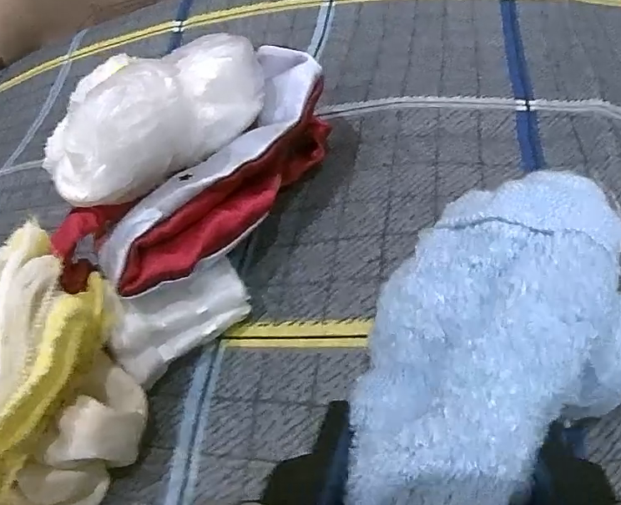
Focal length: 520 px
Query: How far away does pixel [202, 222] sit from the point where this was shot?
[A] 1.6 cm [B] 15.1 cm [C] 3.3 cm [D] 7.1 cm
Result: B
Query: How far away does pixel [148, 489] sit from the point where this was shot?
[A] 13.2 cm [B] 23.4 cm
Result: A
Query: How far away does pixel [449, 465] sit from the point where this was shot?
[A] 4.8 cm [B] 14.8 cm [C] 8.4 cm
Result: C
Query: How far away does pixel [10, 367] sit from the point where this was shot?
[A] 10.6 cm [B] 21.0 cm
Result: A
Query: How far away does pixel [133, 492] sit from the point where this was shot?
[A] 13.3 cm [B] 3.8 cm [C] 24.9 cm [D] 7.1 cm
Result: A
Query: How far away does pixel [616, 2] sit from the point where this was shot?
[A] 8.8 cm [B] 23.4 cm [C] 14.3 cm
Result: B
